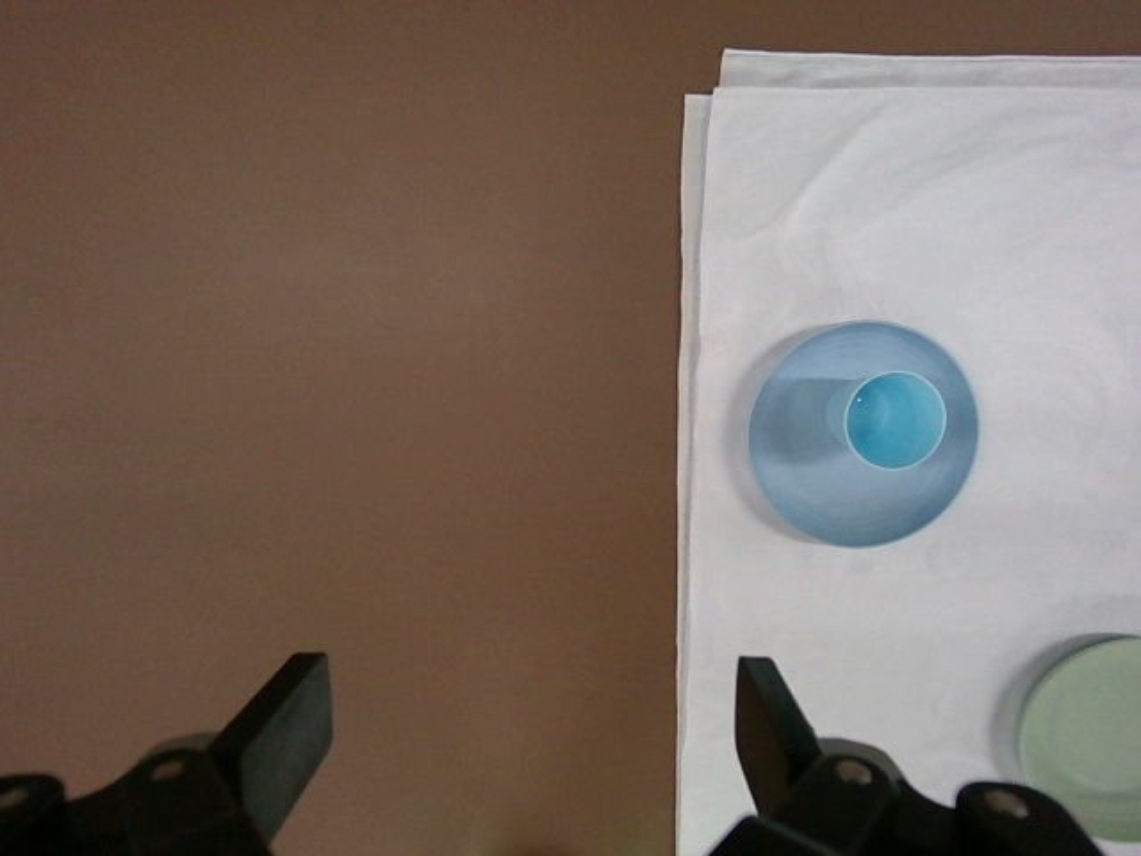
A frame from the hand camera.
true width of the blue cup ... 8.9 cm
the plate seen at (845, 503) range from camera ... 61.6 cm
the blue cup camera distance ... 58.6 cm
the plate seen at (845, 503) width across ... 19.9 cm
